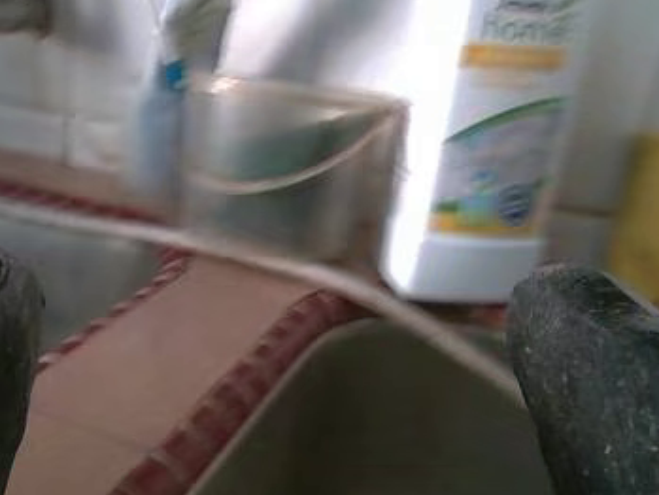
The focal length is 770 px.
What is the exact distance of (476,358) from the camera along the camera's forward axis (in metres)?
0.390

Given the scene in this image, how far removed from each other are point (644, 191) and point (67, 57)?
1.283ft

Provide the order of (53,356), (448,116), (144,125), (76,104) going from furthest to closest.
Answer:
(76,104) > (144,125) > (448,116) > (53,356)

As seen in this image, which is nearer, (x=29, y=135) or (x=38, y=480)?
(x=38, y=480)

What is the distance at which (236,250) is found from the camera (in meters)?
0.410

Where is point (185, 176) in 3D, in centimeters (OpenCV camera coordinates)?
(-8.0, -3.9, 41.4)

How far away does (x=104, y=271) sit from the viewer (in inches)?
18.26

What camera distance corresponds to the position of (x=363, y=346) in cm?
39.9

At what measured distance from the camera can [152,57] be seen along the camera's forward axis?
44.1 centimetres

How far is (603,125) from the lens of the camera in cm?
44.1

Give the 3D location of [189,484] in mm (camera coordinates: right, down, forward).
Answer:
(-49, 82, 258)

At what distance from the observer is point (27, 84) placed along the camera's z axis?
0.557 m

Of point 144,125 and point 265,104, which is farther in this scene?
point 144,125

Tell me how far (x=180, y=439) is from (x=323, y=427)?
14.3cm

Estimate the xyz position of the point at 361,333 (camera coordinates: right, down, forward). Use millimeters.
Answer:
(15, 44, 398)

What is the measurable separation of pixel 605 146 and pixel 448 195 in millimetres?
120

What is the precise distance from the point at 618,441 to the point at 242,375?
0.819 feet

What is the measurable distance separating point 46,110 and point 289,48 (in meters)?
0.207

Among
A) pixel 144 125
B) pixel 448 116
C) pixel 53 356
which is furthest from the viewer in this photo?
pixel 144 125

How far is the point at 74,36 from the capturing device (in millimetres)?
532

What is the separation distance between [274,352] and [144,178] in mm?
186

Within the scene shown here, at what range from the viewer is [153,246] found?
17.32 inches

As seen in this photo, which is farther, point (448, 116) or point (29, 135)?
point (29, 135)
